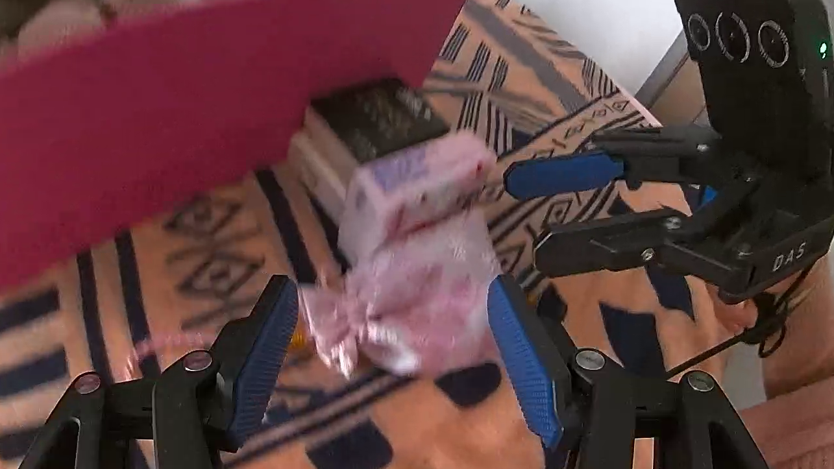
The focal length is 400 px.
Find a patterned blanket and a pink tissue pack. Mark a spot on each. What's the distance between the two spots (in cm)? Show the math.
Patterned blanket: at (367, 468), depth ≈ 13.0 cm
Pink tissue pack: at (422, 184), depth ≈ 16.3 cm
Gap across the image ≈ 11.6 cm
Depth gap = 16.3 - 13.0 = 3.3 cm
Distance = √(gap across the image² + depth gap²) = √(11.6² + 3.3²) = 12.1 cm
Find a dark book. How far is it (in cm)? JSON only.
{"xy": [357, 126], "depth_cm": 18.5}
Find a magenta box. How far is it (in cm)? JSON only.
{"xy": [122, 108], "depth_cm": 11.3}
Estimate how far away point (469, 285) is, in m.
0.163
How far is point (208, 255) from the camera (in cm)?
16.7
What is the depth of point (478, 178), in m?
0.187
